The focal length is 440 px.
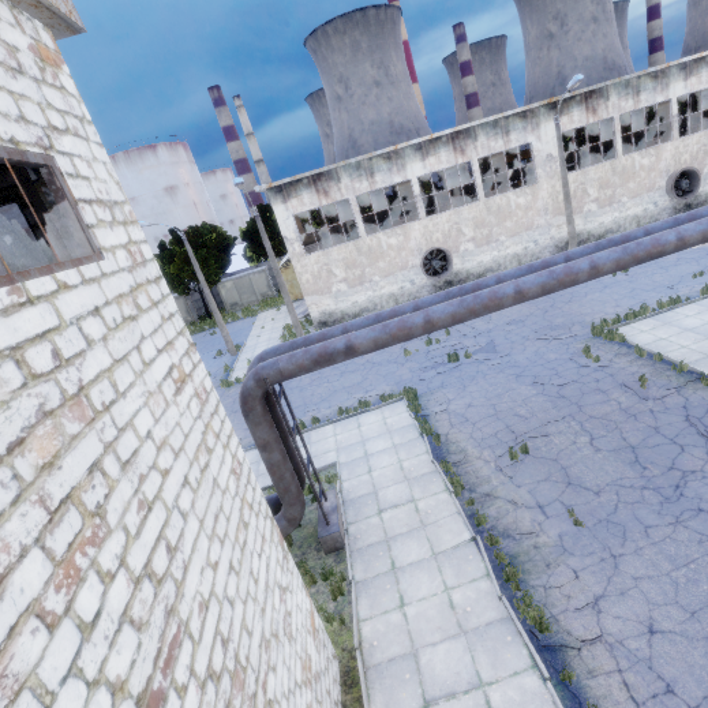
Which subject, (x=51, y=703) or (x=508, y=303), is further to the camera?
(x=508, y=303)

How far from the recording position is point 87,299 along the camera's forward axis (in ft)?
13.7

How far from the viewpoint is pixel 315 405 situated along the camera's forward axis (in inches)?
786

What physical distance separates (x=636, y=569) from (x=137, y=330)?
9.86 m

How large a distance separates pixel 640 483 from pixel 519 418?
4.34 metres

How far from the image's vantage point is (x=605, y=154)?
4321 centimetres

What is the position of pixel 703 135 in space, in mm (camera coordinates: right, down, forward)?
(23675, -14807, 28041)

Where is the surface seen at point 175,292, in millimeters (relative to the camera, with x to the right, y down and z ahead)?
(-18215, -6376, 45616)

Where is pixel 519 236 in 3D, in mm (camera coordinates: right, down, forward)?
(11295, -8031, 29025)

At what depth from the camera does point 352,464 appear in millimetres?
14859

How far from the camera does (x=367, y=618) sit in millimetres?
9468

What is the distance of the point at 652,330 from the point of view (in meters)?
16.8

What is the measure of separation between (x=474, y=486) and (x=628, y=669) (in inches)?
210

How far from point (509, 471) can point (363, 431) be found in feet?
19.7

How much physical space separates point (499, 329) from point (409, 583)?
14.6m

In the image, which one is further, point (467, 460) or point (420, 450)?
point (420, 450)

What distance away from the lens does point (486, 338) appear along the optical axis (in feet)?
68.6

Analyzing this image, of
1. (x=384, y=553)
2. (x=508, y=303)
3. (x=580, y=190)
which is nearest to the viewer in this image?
(x=508, y=303)

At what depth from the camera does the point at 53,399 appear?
332 centimetres

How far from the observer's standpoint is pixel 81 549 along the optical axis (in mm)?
3120

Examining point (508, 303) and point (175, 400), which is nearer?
point (175, 400)

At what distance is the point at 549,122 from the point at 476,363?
60.8 feet

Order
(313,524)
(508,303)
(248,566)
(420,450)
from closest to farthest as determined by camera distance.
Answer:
(248,566), (508,303), (313,524), (420,450)
